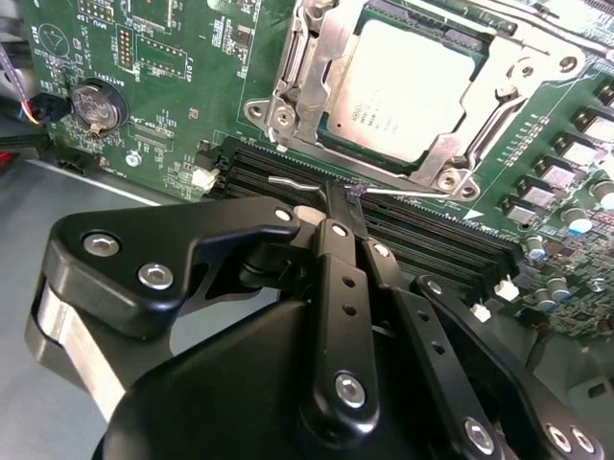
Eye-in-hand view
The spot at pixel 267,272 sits 4.4 in from the camera.
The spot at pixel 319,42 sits 4.9 in from the camera.
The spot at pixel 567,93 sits 5.0 in from the camera.
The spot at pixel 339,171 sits 6.5 in from the camera.
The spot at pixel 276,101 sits 5.6 in from the camera.
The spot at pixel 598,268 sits 6.9 in from the camera.
